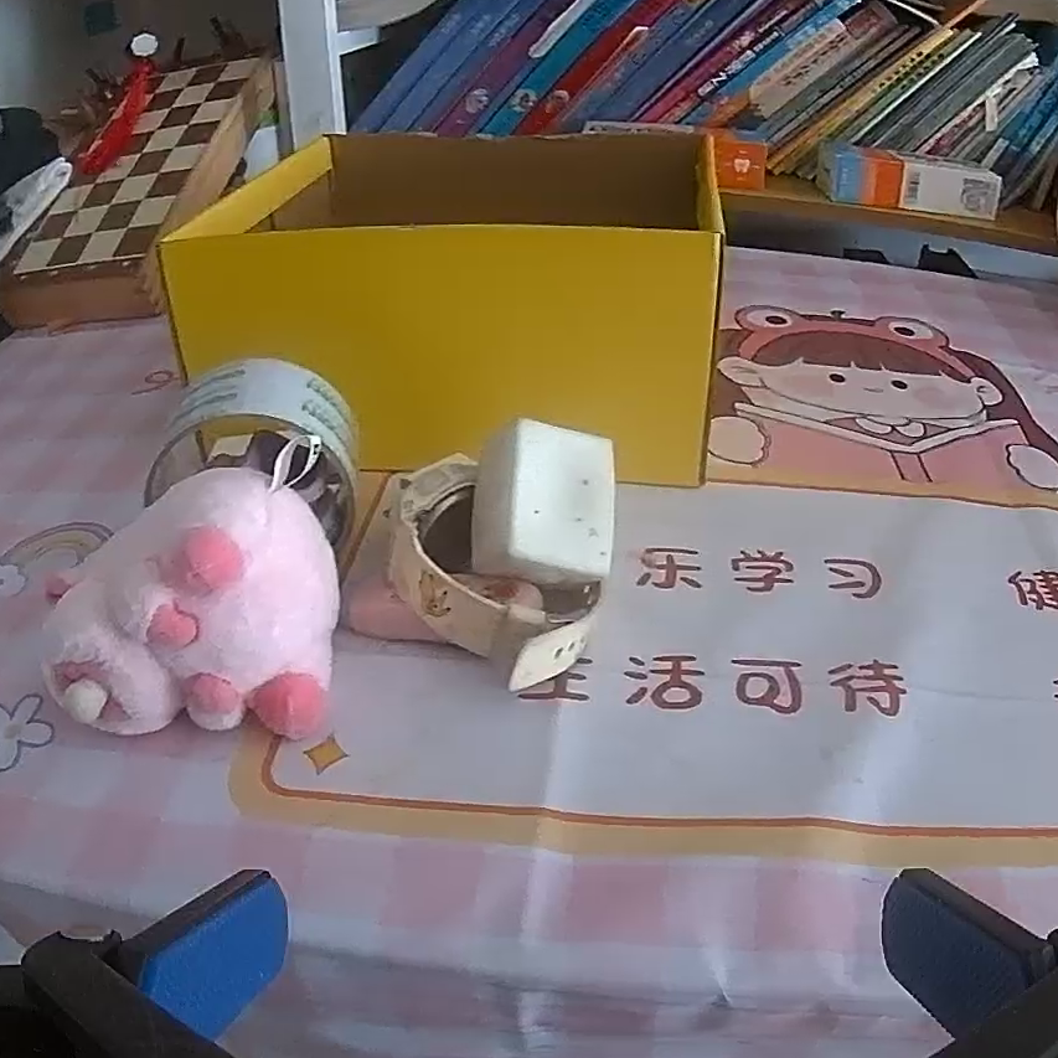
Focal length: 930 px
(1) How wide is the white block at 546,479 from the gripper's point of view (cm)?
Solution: 4.8 cm wide.
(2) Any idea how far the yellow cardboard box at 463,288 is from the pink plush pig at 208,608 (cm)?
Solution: Estimated: 17.0 cm.
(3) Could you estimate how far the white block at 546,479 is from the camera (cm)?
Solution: Somewhere near 31.2 cm.
